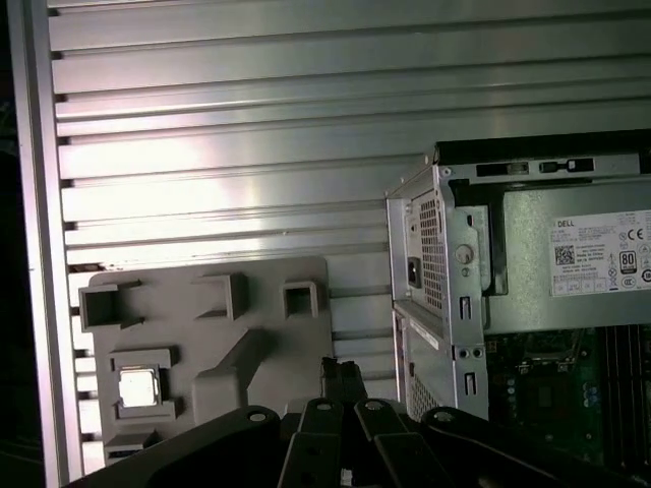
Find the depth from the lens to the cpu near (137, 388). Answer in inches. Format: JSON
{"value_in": 13.9}
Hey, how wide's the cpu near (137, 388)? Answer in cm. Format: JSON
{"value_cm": 3.4}
